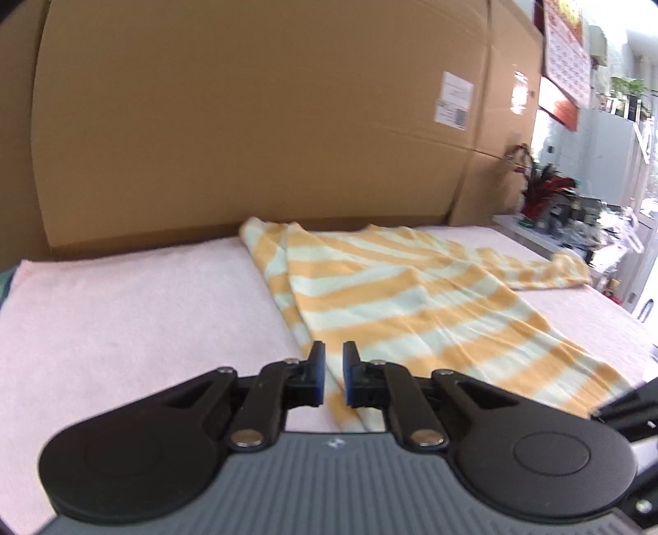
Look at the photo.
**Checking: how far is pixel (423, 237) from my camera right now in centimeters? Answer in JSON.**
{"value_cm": 45}

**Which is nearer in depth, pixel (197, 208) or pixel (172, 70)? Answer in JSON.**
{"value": "pixel (172, 70)"}

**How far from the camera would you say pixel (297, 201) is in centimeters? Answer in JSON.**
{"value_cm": 41}

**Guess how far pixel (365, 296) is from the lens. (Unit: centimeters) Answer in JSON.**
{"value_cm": 28}

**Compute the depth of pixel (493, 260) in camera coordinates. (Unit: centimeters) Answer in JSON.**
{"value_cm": 42}

